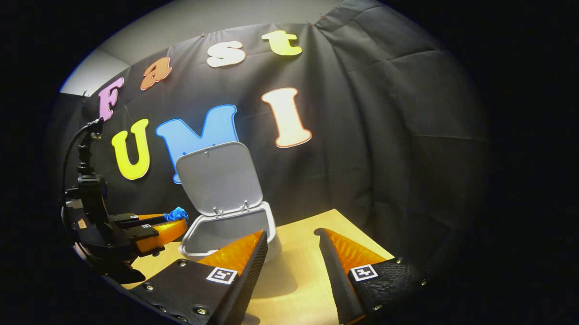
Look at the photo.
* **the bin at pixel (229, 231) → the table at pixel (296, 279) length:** 27.7 cm
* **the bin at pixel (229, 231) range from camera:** 38.5 cm
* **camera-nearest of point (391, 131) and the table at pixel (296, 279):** the table at pixel (296, 279)
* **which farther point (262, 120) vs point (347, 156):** point (347, 156)
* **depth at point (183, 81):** 50.3 cm
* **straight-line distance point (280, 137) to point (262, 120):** 11.3 cm
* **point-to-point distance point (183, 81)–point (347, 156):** 91.8 cm
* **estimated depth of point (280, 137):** 66.3 cm
